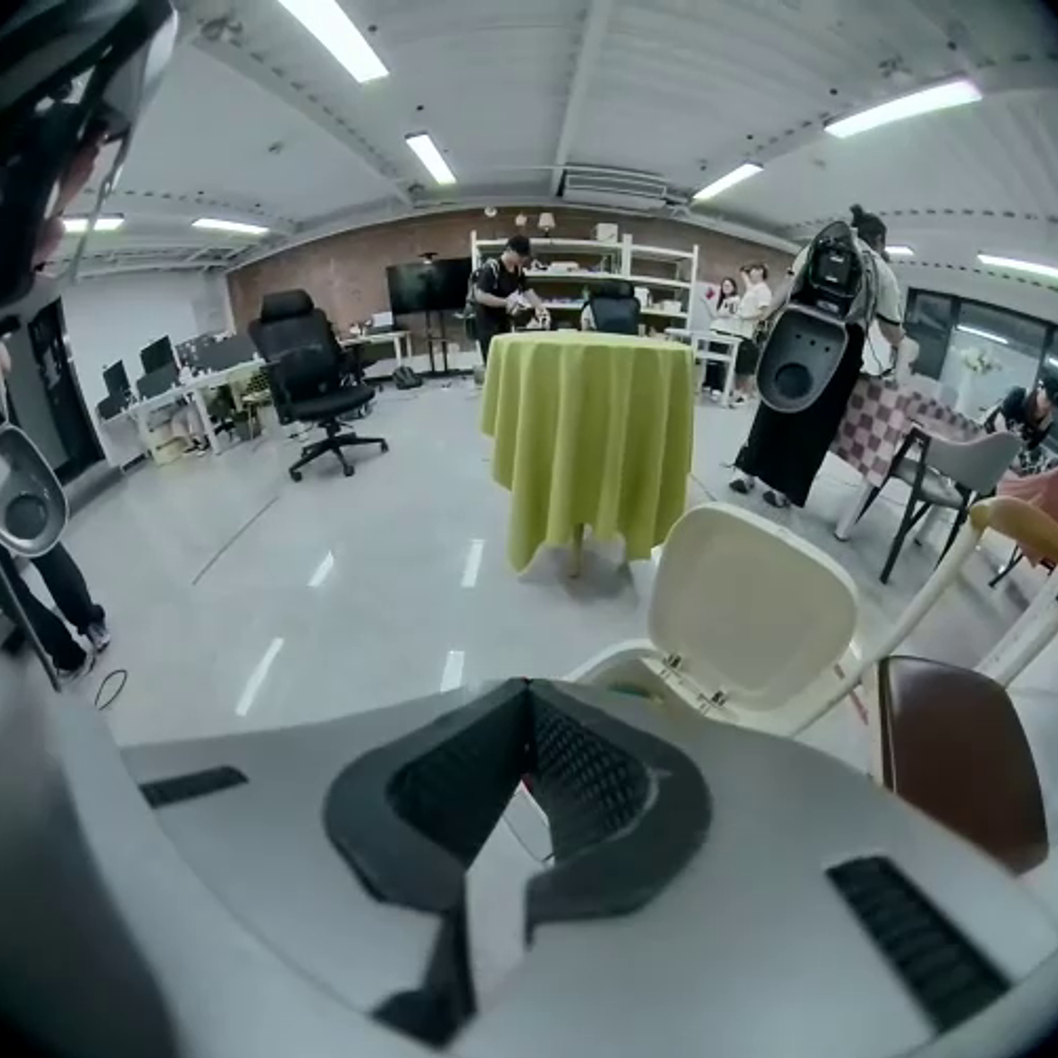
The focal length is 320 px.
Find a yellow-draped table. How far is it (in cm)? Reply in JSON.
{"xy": [586, 433], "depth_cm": 75.2}
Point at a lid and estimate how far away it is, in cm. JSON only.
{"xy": [768, 616], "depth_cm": 23.8}
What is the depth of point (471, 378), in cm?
455.2
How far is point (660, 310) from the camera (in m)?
4.05
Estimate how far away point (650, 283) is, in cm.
388.4
